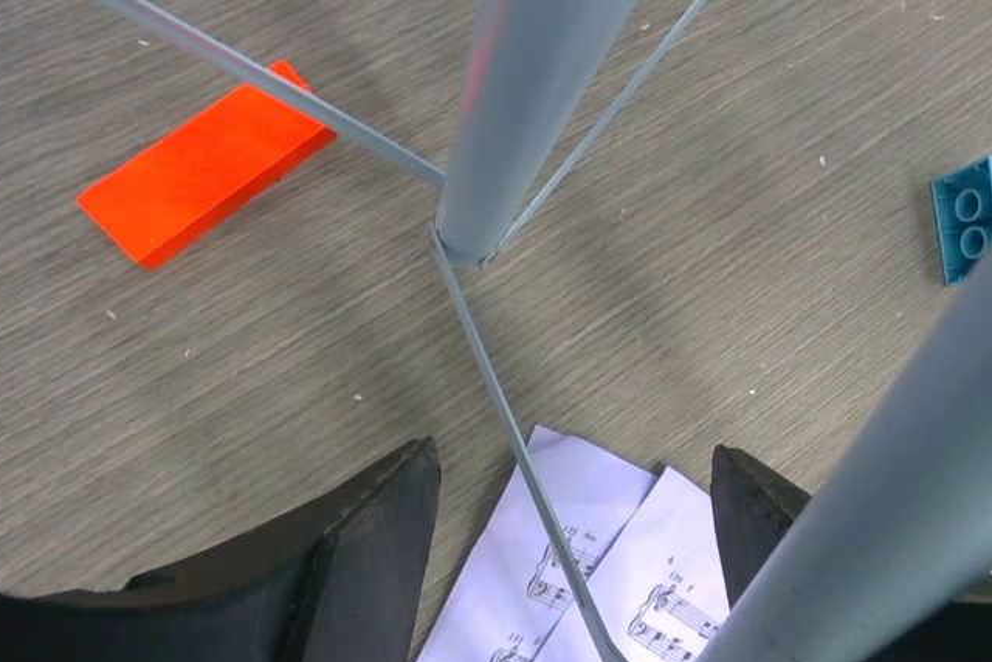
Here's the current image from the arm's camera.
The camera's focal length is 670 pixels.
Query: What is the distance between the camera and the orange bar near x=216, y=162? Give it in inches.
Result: 8.1 in
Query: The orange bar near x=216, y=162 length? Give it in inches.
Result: 2.6 in
